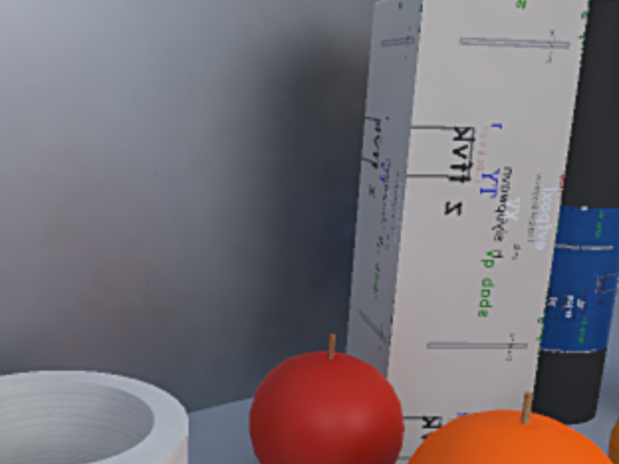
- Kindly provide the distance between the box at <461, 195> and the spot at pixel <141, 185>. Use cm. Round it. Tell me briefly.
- About 14 cm.
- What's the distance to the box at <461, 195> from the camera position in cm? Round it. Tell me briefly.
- Close to 35 cm.
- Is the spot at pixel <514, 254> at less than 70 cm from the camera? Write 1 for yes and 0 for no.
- 1
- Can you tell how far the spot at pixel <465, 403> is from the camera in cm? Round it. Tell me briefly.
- It's roughly 37 cm from the lens.
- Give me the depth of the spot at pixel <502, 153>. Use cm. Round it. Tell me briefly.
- Estimated at 35 cm.
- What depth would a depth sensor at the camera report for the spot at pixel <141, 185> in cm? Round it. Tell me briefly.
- Roughly 37 cm.
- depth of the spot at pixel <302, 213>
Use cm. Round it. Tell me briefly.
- The depth is 44 cm.
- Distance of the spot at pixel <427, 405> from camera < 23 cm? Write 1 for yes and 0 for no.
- 0
